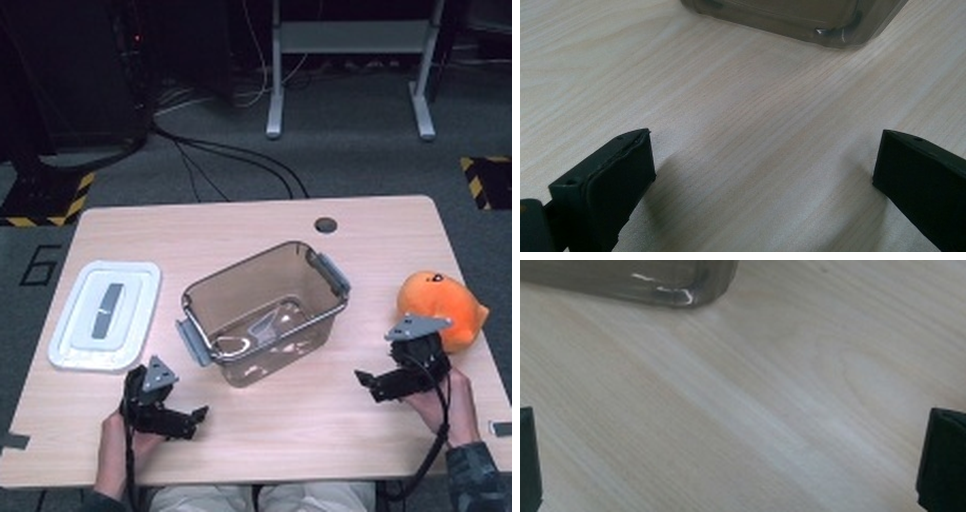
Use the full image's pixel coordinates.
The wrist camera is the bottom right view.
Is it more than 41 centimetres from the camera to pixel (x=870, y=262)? nope
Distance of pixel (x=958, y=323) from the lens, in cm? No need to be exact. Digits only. 22
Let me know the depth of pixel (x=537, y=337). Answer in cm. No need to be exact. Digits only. 18
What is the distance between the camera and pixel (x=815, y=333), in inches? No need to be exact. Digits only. 8
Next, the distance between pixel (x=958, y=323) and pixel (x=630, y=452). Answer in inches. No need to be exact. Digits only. 7
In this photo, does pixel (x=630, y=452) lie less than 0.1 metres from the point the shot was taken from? nope
